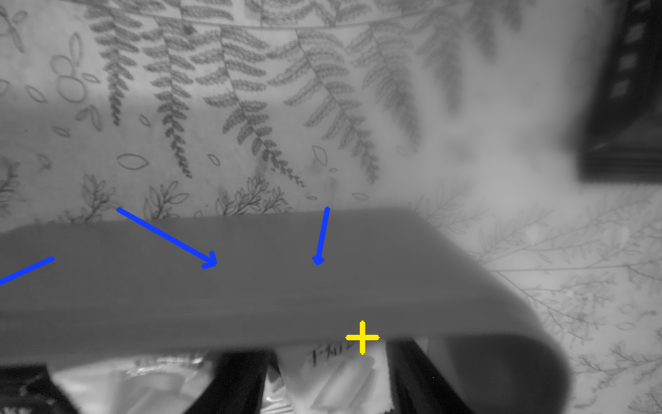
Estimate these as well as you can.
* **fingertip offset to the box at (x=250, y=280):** Left by 1.8 centimeters, then up by 5.1 centimeters, then back by 2.3 centimeters
